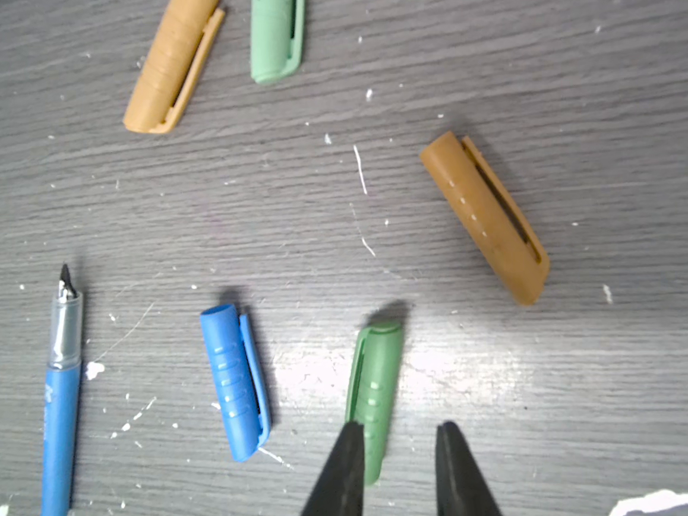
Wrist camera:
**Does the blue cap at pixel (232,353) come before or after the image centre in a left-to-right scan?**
before

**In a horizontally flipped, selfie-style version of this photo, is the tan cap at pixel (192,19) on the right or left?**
right

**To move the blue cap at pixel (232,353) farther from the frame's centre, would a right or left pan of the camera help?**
right

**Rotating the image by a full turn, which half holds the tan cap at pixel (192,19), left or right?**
left

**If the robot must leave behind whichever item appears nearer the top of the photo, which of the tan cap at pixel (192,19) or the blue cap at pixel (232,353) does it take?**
the blue cap

